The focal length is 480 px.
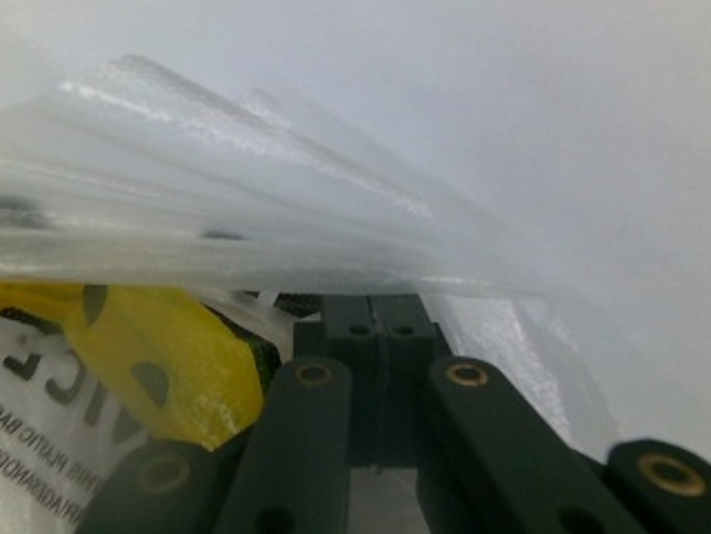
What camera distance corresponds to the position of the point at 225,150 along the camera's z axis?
0.114m

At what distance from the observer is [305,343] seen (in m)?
0.085

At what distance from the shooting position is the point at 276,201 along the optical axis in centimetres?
11.0

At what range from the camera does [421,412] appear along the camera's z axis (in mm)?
77

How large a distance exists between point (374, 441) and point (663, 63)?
0.131 meters

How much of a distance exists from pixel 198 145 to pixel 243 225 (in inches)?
1.02

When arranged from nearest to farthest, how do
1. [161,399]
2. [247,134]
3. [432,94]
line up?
[161,399], [247,134], [432,94]

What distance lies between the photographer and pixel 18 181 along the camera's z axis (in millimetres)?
108

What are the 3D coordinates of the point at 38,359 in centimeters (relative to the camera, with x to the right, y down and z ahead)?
(-6.2, 1.8, 8.9)

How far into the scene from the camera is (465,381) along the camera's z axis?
0.071 m

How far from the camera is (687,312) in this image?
0.115m

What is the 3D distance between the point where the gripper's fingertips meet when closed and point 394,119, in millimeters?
53

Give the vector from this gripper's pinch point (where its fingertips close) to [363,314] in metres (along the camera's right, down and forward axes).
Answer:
(0.002, 0.002, -0.027)

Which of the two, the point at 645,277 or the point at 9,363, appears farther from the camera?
the point at 645,277

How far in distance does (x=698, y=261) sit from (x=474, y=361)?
0.077m

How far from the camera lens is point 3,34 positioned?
0.152 m

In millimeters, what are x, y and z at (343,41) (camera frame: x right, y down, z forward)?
(-4, -68, 145)

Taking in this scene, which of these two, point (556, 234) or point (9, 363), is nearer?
point (9, 363)

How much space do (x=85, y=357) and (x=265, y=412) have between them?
47 millimetres

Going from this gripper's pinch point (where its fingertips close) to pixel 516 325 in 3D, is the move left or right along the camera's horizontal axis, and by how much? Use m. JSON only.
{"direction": "right", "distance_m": 0.031}

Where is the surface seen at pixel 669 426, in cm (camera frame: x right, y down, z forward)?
(6.6, 3.4, 10.7)

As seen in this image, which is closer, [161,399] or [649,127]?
[161,399]

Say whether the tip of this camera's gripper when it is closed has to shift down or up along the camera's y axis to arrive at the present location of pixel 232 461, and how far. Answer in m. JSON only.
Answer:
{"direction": "down", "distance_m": 0.018}

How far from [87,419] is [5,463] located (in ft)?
0.052

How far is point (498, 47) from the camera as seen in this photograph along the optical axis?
14.2 cm

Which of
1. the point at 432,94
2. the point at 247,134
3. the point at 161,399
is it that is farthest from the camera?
the point at 432,94

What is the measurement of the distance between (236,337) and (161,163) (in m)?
0.054
